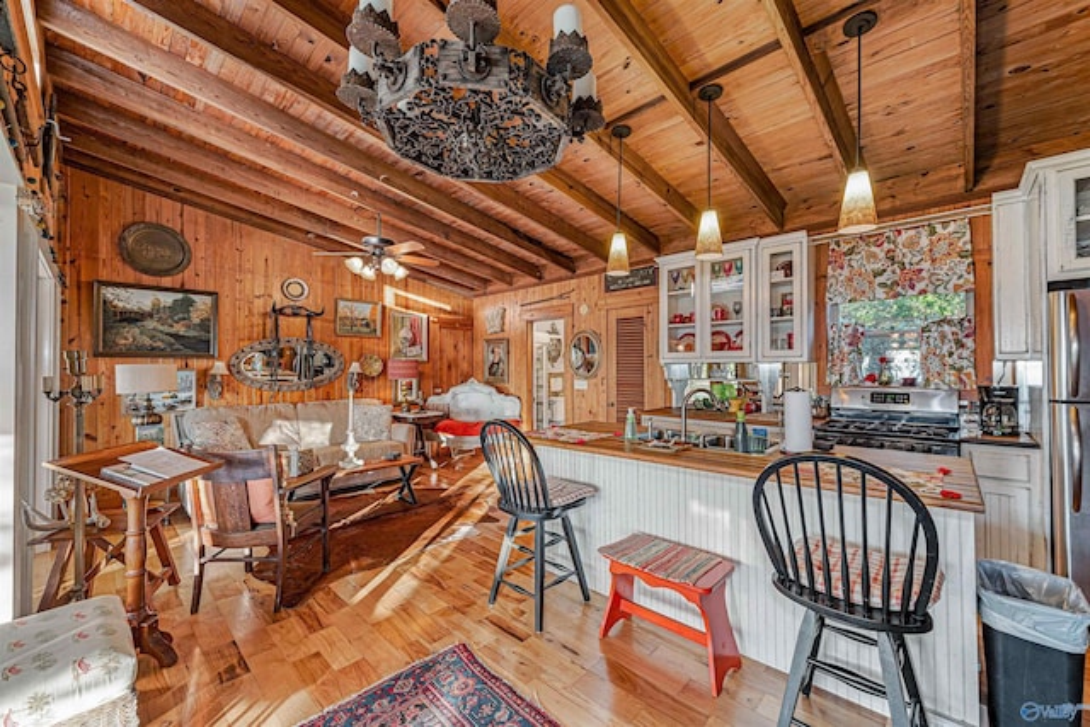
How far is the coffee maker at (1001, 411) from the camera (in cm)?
297.9
